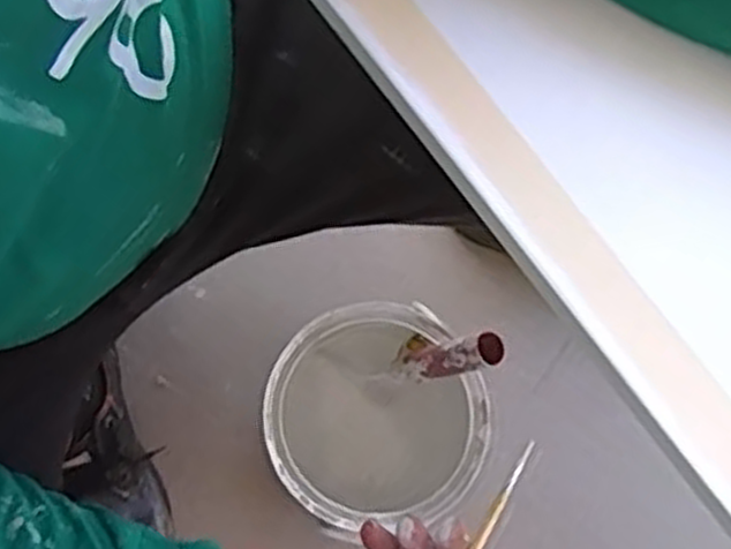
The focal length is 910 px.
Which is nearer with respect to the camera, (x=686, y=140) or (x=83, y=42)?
(x=83, y=42)

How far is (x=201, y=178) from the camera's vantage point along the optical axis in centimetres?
47.2

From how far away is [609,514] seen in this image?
2.916 ft

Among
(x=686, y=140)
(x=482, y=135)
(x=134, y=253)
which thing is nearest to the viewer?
(x=482, y=135)

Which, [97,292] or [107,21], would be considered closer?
[107,21]

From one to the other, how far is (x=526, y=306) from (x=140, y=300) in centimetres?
48.8

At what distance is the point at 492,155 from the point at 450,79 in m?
0.033

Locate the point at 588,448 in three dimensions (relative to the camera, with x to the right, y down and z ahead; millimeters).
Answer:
(212, 165, 894)

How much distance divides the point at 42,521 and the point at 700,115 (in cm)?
33.8

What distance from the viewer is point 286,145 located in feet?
1.604

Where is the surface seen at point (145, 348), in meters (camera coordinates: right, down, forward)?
(-0.215, 0.073, 0.879)

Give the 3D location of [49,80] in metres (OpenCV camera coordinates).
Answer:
(-0.111, -0.068, 0.308)

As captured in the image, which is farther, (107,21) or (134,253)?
(134,253)

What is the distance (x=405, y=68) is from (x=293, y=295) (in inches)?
23.45

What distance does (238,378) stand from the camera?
0.890 meters

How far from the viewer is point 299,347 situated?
2.264 ft

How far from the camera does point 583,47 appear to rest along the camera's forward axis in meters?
0.369

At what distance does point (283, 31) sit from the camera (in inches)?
18.49

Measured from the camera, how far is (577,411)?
0.896m

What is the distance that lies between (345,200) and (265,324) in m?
0.435

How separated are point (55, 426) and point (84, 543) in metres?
0.110

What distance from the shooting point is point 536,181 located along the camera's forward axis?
336 millimetres

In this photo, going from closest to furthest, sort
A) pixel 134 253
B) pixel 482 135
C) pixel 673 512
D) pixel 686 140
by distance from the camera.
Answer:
pixel 482 135 → pixel 686 140 → pixel 134 253 → pixel 673 512
